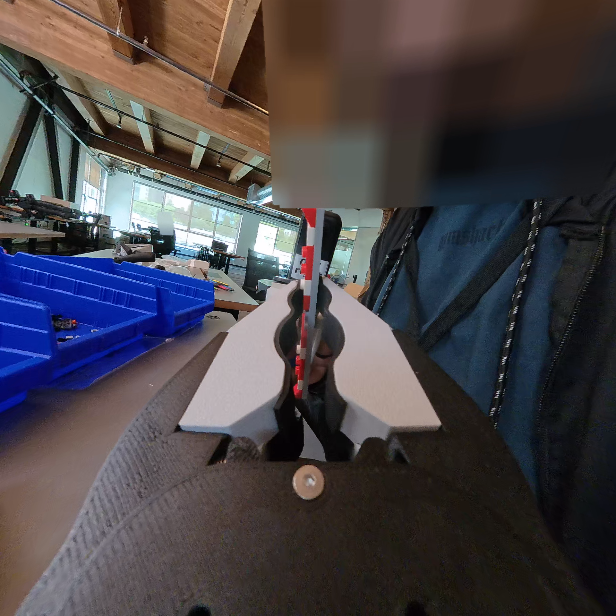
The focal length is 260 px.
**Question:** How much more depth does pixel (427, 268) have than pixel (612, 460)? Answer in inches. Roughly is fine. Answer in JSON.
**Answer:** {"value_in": 6}

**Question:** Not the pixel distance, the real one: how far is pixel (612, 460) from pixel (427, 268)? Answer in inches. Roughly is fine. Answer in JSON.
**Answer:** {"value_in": 8}

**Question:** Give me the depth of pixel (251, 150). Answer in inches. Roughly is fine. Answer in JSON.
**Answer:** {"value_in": 185}

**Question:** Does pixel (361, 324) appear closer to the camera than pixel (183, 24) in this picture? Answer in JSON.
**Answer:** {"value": true}

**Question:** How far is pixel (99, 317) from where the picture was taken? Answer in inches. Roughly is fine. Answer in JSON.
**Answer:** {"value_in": 19}

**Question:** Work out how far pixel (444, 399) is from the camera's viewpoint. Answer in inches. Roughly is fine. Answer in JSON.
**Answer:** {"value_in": 3}

